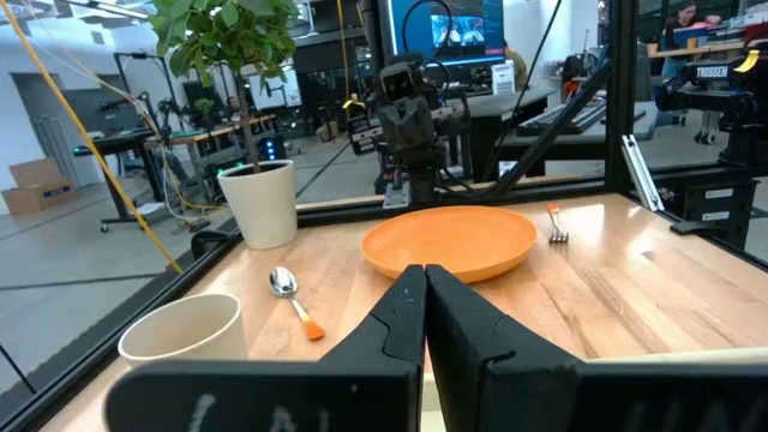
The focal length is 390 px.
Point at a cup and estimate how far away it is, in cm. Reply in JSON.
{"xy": [190, 330], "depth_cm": 31.6}
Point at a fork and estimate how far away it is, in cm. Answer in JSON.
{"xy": [558, 238], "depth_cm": 57.2}
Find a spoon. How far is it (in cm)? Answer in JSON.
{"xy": [283, 282], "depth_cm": 53.7}
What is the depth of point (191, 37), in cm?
61.2
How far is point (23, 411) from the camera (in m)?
0.360
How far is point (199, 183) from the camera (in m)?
4.852
